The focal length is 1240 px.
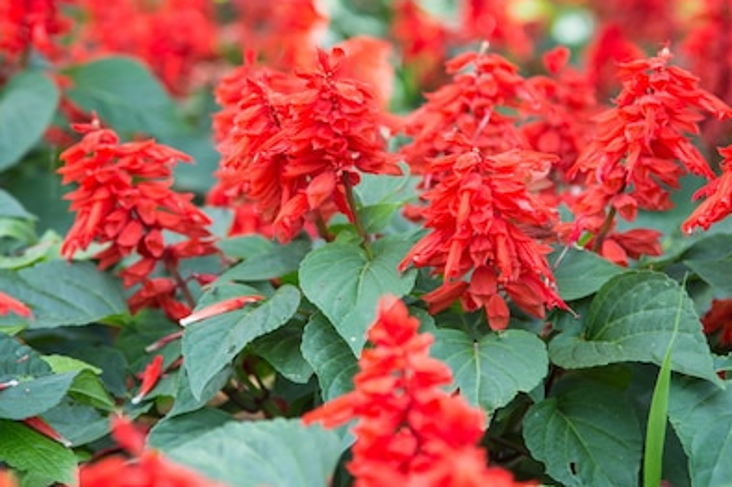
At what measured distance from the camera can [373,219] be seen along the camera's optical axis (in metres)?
2.40

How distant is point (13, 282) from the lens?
2.55 metres

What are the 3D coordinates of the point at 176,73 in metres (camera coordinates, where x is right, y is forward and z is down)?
(-0.71, 4.64, -0.64)

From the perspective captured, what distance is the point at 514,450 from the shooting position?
90.4 inches

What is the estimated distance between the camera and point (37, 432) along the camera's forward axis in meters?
2.15

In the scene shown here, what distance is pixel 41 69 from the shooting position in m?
3.62

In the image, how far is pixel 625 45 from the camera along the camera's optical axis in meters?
4.06

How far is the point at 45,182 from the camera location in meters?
3.44

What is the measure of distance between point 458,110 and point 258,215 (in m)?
0.46

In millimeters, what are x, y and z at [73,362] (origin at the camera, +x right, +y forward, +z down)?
(-546, 2310, 221)

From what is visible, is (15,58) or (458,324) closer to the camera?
(458,324)

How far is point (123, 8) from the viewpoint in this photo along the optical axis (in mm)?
4820

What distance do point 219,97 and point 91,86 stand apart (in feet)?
3.92

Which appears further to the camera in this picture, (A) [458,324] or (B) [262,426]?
(A) [458,324]

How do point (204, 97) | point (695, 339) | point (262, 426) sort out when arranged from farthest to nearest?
1. point (204, 97)
2. point (695, 339)
3. point (262, 426)

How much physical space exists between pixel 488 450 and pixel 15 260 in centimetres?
115

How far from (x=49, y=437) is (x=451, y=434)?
3.07 feet

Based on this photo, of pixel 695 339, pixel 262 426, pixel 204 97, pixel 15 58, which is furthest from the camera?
pixel 204 97

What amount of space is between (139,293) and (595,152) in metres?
0.97

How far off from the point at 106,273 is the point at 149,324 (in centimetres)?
17

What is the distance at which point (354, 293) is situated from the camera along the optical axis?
212 cm

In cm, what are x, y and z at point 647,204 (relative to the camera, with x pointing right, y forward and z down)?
(52, 229, -7)

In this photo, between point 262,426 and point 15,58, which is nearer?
point 262,426
